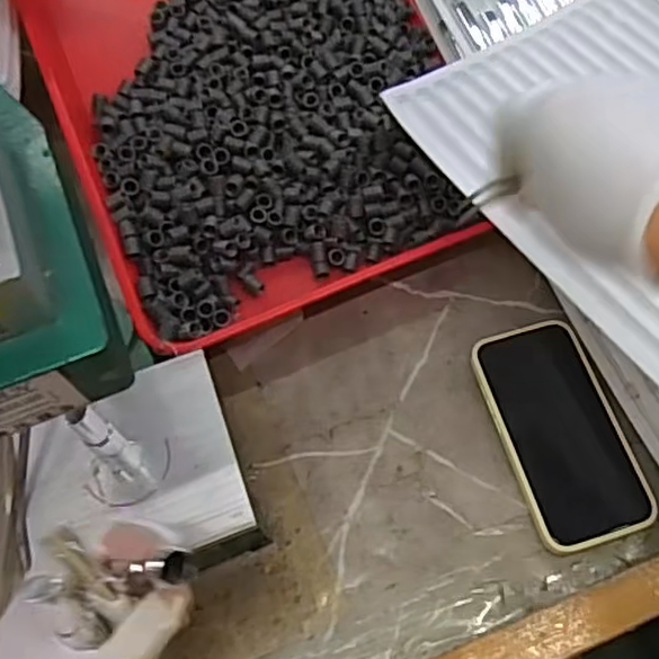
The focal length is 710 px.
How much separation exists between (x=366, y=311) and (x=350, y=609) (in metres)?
0.205

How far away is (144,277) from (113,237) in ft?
0.119

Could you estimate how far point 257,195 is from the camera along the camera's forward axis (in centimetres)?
52.3

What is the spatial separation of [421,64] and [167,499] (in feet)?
1.227

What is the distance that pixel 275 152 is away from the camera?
0.530 meters

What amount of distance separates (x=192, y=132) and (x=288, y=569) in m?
0.317

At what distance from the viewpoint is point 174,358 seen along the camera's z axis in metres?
0.463

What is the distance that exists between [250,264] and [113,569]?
0.839ft

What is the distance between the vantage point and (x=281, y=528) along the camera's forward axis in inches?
17.75

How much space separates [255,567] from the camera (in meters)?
0.442

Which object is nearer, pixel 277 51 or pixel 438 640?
pixel 438 640

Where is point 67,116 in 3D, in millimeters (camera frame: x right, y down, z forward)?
(-188, -154, 526)

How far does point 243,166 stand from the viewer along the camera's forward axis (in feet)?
1.723

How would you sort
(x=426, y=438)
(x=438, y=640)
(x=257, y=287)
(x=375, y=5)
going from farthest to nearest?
1. (x=375, y=5)
2. (x=257, y=287)
3. (x=426, y=438)
4. (x=438, y=640)

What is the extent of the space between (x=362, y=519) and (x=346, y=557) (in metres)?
0.025

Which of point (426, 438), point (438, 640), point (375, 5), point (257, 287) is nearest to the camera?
point (438, 640)

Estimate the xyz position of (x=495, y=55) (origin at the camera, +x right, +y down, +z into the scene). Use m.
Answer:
(0.118, -0.196, 0.494)

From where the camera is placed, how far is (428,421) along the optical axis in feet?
1.567

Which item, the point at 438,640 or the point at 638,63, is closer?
the point at 438,640

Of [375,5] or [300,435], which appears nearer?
[300,435]

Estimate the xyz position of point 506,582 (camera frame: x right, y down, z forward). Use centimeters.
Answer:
(10.8, 15.5, 42.5)

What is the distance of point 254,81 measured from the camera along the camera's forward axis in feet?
1.824

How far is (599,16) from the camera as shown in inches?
20.54
